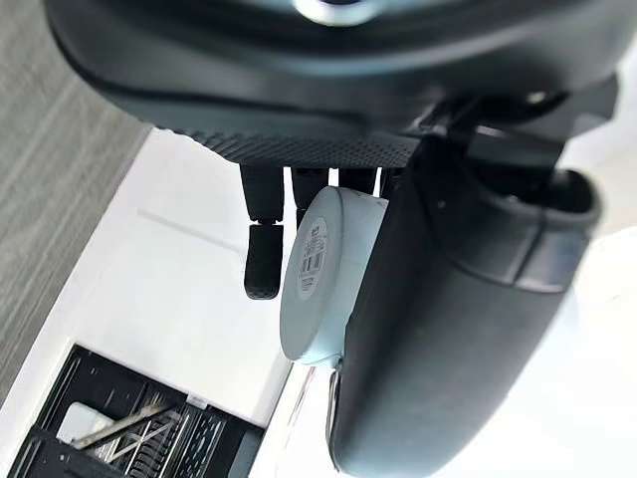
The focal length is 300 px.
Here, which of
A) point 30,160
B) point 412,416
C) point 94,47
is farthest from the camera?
point 30,160

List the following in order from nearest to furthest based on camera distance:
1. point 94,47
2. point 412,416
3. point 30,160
point 94,47 → point 412,416 → point 30,160

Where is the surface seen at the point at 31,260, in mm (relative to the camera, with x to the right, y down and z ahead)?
(-798, 18, 778)

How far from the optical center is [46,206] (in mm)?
770

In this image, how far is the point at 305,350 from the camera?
0.100m

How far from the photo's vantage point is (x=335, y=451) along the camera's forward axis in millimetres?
82

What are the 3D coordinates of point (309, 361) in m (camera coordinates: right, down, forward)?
(-0.008, 0.037, 0.102)

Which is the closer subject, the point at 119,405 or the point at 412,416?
the point at 412,416

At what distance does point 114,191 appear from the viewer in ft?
3.087

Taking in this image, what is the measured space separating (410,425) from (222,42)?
0.077 metres

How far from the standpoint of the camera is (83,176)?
835 millimetres

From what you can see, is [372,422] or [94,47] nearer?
[94,47]

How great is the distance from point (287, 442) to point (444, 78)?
0.966 meters

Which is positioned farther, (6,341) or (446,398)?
(6,341)

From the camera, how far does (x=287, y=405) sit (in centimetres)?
73.9

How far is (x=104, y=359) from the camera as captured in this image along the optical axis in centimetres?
81.8

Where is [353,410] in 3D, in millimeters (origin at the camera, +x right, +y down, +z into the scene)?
(5, 37, 70)

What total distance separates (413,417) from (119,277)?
1.021 metres

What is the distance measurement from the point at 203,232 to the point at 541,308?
931 millimetres

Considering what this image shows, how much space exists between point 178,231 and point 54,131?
0.368 m

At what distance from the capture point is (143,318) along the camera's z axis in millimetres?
835

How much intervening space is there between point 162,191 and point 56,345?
1.725 ft

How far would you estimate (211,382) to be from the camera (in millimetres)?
790
